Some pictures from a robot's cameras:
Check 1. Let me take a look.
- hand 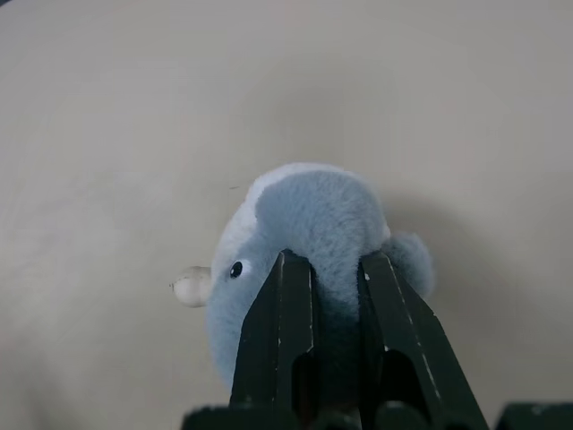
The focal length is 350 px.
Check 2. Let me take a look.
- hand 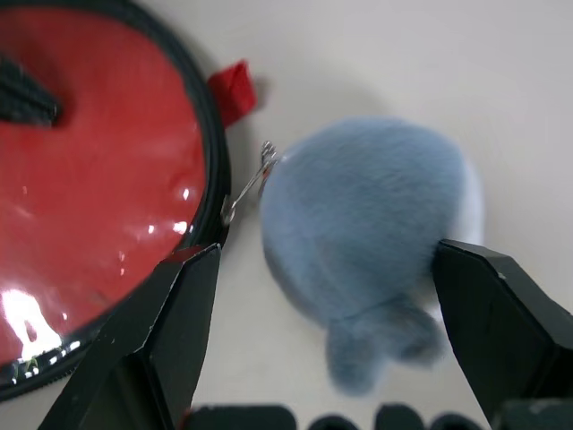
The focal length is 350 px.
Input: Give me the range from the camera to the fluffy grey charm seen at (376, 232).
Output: 3.7in
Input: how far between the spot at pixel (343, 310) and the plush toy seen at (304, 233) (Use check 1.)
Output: 0.8in
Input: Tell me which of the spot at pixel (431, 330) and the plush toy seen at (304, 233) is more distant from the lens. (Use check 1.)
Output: the plush toy seen at (304, 233)
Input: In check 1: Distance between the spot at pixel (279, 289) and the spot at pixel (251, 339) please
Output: 0.5in
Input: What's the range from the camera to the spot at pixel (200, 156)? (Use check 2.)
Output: 5.9in
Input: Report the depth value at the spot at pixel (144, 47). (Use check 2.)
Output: 6.2in
